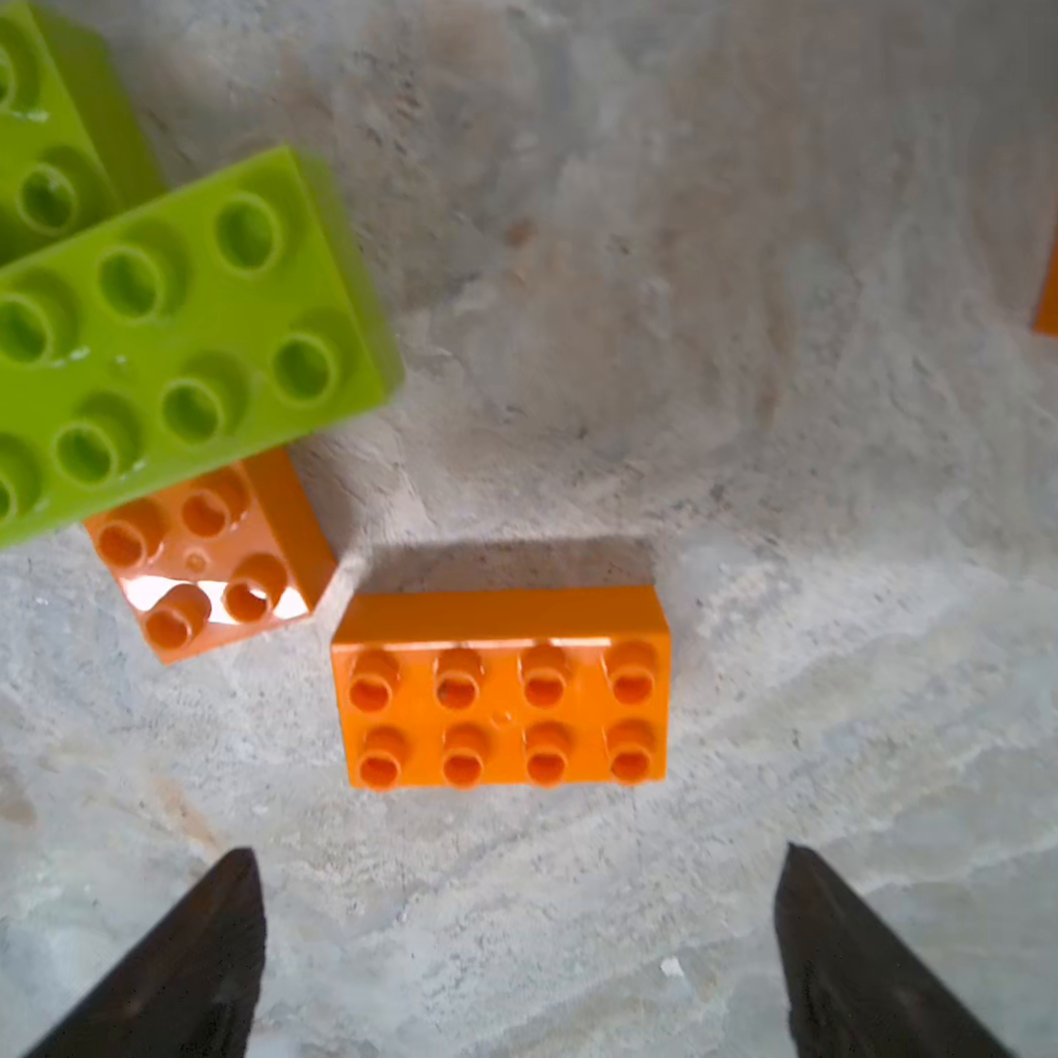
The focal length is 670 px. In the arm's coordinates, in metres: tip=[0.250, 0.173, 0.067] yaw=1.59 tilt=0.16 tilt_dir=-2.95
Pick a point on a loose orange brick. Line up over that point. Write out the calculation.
Loose orange brick: at (501, 690)
Going straight down, the gripper lands at: (522, 711)
Offset right in the image ≈ -0.004 m
Offset up in the image ≈ 0.004 m
Image right, in the arm's axes = (cos(yaw), sin(yaw)) = (cos(1.59), sin(1.59)) = (-0.019, 1.000)
Image up, in the arm's axes = (-sin(yaw), cos(yaw)) = (-1.000, -0.019)
Move = offset right × image right + offset up × image up = -0.004 × (-0.019, 1.000) + 0.004 × (-1.000, -0.019) = (-0.004, -0.004) m
New position = tip + move = (0.250, 0.173) + (-0.004, -0.004) = (0.246, 0.169) m
Length of the move = √((-0.004)² + (-0.004)²) = 0.006 m
Already lined up (within 0.02 m)? 0.006 < 0.02, so yes
